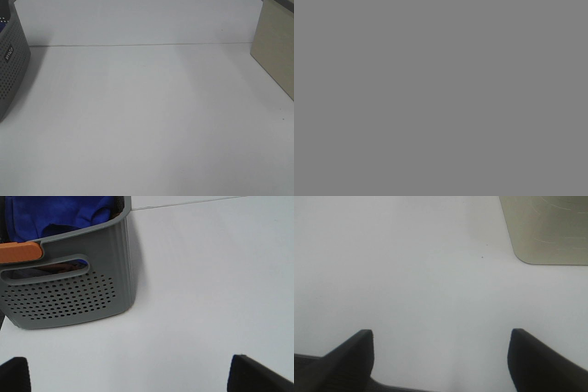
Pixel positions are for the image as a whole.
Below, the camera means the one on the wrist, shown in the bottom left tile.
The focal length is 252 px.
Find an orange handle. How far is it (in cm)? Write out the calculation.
Location: (5, 251)
Opposite edges: (3, 243), (5, 263)
Size in pixels = sqrt((5 - 3)**2 + (263 - 243)**2) = 20 px
Real size ~ 2.6 cm
Depth = focal length * real size / size in pixels = 252 * 2.6 / 20 = 32.8 cm
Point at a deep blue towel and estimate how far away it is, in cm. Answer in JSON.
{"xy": [56, 214], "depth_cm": 56.3}
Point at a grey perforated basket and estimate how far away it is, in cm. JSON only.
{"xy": [69, 293], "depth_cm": 39.0}
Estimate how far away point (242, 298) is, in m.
0.462
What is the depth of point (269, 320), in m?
0.425
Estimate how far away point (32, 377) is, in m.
0.405
